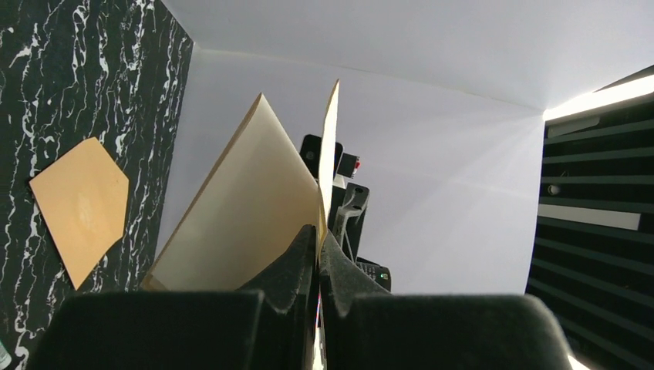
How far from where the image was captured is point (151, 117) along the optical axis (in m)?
0.692

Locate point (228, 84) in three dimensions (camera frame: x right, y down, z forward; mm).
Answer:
(-245, -276, 883)

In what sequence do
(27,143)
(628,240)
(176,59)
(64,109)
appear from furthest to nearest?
1. (628,240)
2. (176,59)
3. (64,109)
4. (27,143)

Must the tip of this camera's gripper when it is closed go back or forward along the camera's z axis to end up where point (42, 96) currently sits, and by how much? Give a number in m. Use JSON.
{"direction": "forward", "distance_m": 0.260}

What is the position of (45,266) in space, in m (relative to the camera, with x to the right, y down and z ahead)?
(-0.389, 0.110, 0.464)

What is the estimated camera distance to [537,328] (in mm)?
32

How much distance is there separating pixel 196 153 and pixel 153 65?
0.264 meters

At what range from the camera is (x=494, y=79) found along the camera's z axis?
792mm

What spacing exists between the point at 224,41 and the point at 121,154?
15.66 inches

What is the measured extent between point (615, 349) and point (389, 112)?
2214 millimetres

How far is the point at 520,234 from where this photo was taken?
86.5cm

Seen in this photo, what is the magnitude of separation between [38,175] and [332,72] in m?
0.678

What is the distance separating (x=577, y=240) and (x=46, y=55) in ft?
9.328

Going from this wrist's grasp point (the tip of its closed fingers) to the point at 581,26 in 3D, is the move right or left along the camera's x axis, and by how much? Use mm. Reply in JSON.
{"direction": "right", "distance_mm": 451}

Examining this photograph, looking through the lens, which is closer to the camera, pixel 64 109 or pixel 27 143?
pixel 27 143

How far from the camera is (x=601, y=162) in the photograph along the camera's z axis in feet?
7.160

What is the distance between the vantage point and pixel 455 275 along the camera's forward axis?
0.863 meters

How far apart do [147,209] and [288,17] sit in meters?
0.519

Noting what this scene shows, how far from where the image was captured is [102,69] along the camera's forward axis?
512 millimetres

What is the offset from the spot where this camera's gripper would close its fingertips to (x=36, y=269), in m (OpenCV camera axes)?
(-0.386, 0.093, 0.300)

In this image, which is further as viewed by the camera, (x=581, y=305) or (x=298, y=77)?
(x=581, y=305)

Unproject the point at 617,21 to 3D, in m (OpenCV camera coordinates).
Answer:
(0.492, -0.276, 0.547)

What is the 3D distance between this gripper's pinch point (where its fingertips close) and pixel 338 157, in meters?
0.190

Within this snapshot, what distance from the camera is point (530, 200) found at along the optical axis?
87.3cm

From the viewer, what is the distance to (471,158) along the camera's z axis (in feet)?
2.871

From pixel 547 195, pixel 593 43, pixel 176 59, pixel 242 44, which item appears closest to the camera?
pixel 593 43

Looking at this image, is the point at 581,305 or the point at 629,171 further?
the point at 581,305
